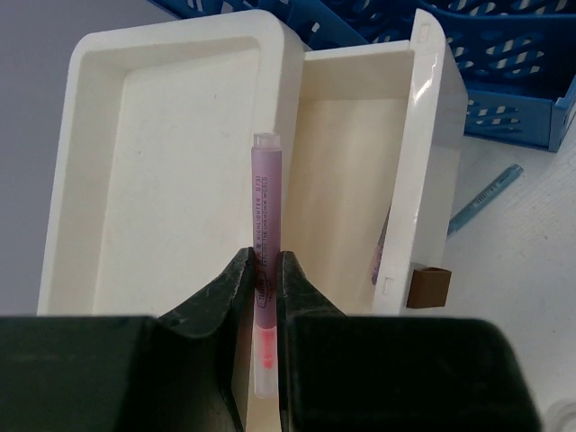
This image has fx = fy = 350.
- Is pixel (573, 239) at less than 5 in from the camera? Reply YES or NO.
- NO
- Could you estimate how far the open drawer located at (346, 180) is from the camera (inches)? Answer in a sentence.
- That's 10.1 in.
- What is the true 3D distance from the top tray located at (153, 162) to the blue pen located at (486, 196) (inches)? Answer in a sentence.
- I'd say 12.0 in.
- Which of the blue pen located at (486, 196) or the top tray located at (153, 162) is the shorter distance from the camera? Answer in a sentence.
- The top tray is the nearer one.
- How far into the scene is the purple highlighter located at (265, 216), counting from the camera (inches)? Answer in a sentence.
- The camera is 5.3 in from the purple highlighter located at (265, 216).
